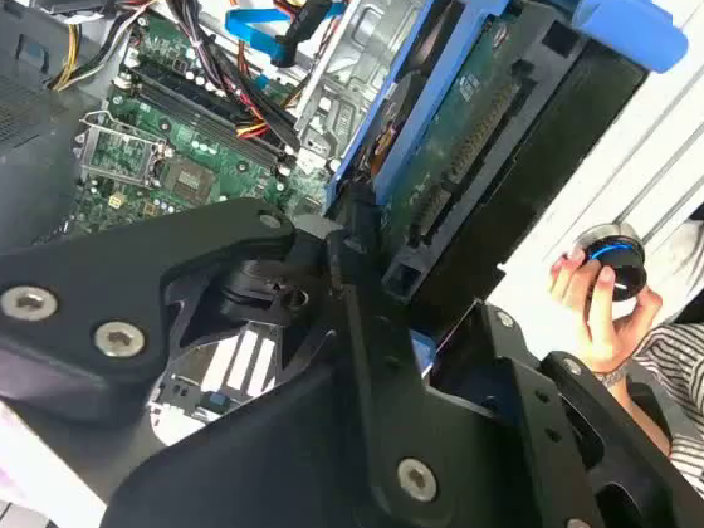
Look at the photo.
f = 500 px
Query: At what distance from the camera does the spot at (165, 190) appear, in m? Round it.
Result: 0.48 m
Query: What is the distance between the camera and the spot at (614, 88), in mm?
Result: 90 mm
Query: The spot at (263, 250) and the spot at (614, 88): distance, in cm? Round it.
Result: 7 cm
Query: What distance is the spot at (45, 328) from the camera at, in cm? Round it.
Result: 6 cm
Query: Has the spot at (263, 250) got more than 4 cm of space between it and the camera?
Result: yes
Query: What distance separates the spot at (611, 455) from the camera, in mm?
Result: 96 mm
